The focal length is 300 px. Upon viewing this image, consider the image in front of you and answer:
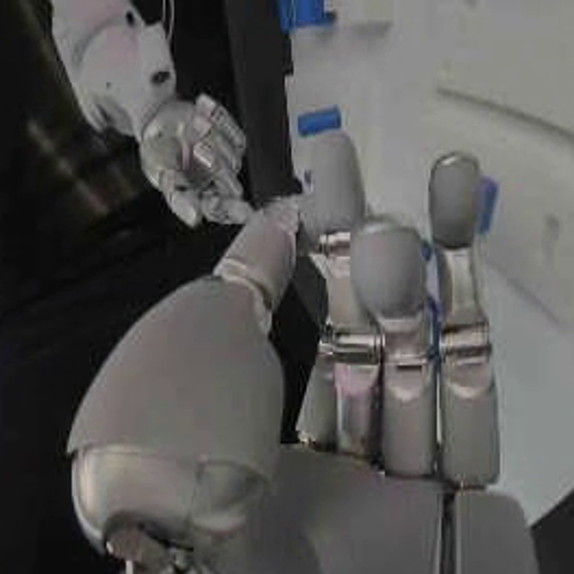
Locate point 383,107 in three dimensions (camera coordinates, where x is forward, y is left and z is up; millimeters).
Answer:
(187, -68, 101)

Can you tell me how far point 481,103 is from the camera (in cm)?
11.5

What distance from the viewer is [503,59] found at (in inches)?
3.67

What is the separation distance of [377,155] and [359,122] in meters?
0.028

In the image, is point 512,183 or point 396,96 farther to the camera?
point 396,96

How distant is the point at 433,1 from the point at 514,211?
0.097 m

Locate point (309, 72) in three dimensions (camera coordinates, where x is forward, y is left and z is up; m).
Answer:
(0.269, -0.024, 0.174)

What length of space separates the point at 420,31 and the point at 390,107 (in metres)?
0.051

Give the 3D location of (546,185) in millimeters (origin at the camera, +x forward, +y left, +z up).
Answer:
(96, -112, 34)

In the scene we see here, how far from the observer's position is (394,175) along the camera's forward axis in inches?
7.85

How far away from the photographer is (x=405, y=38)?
146 mm

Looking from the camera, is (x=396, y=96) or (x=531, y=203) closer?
(x=531, y=203)

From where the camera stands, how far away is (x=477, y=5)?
0.094m

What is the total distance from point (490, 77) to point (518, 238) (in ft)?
0.205

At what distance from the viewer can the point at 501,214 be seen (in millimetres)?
124

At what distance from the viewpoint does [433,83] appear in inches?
5.46

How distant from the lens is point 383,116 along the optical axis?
190 mm

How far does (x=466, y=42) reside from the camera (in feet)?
0.354
